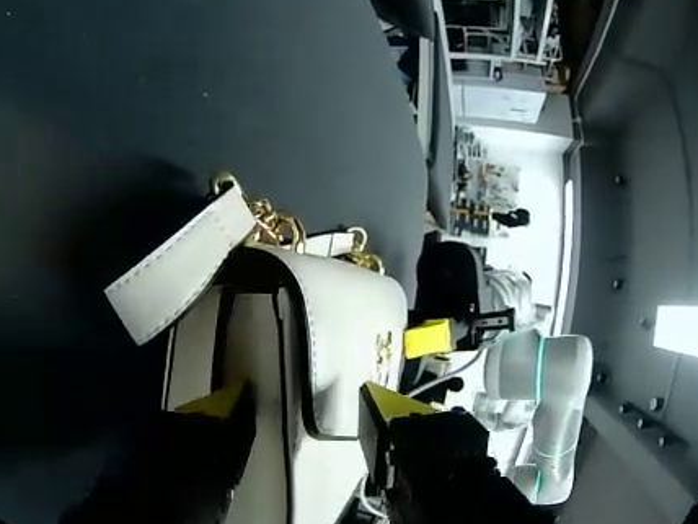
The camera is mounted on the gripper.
Need depth of the surface at (x=295, y=72) from the camera. Approximately 0.179 metres.
How much farther into the scene does the surface at (x=503, y=183) lie than the surface at (x=387, y=490)? Approximately 5.262 metres.
Is it the surface at (x=235, y=7) or the surface at (x=504, y=221) that's farther from the camera? The surface at (x=504, y=221).
Where along the depth axis is the surface at (x=535, y=167), counting from the camera? Approximately 5.182 metres.
does the surface at (x=478, y=314) sit further than 0.46 metres away from the lens
Reply YES or NO. NO.
So how far is the surface at (x=295, y=72) from the surface at (x=535, y=167)? Approximately 6.168 metres.
